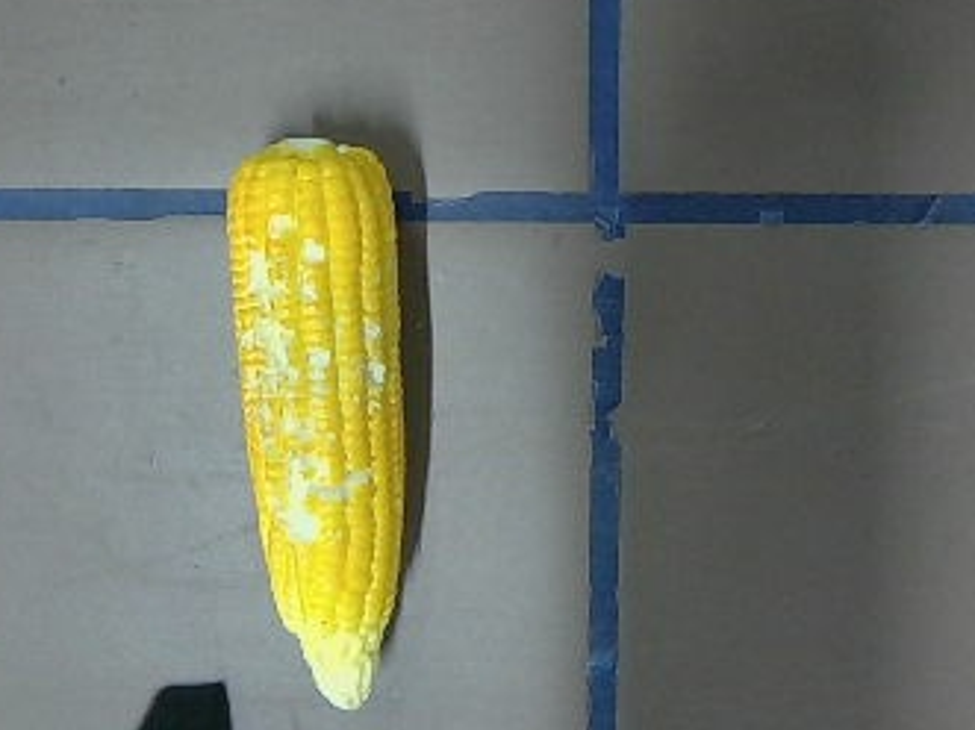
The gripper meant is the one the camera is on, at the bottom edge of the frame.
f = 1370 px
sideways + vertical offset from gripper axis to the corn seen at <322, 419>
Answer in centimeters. left 7.6 centimeters and down 2.8 centimeters
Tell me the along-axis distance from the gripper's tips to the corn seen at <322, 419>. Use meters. about 0.239 meters
